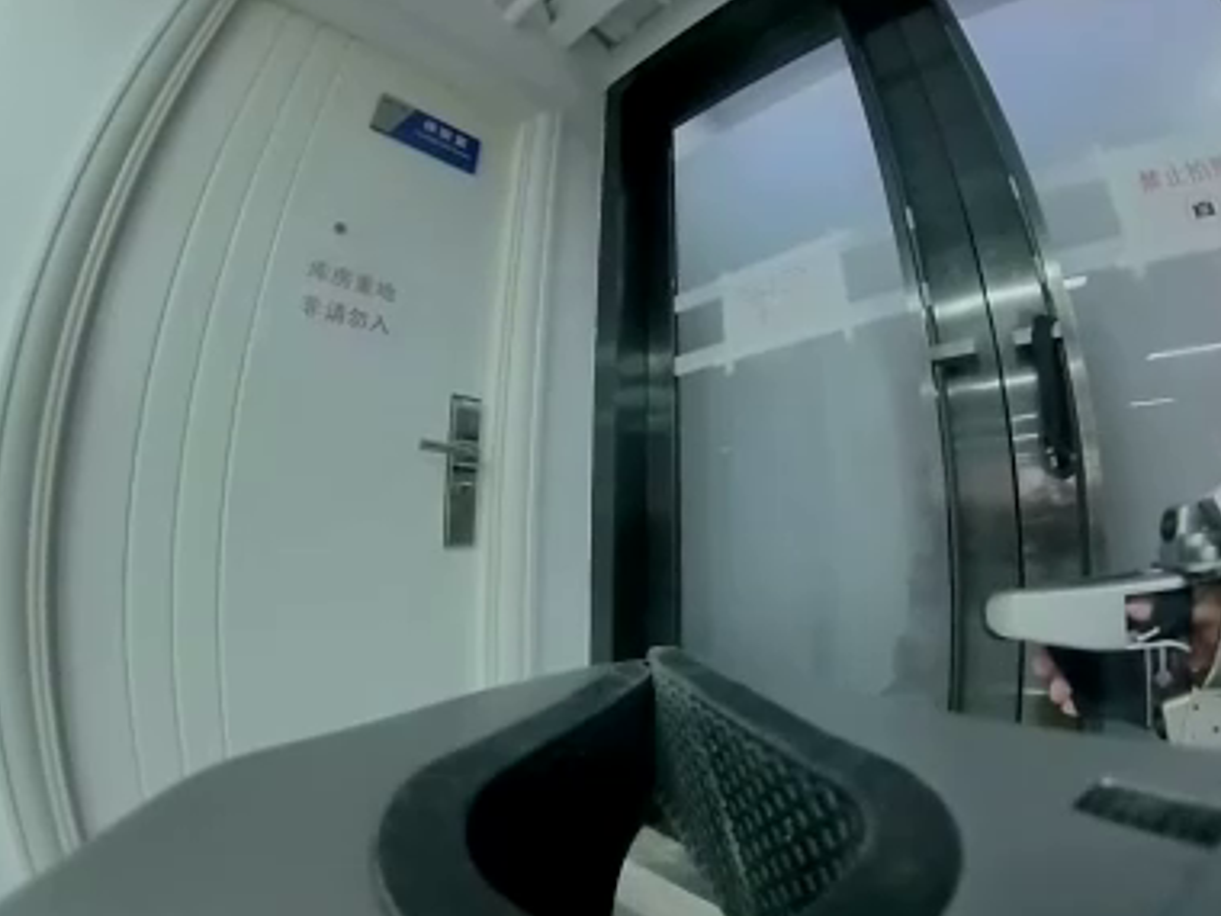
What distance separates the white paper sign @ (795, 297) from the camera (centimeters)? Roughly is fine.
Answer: Approximately 111 cm.
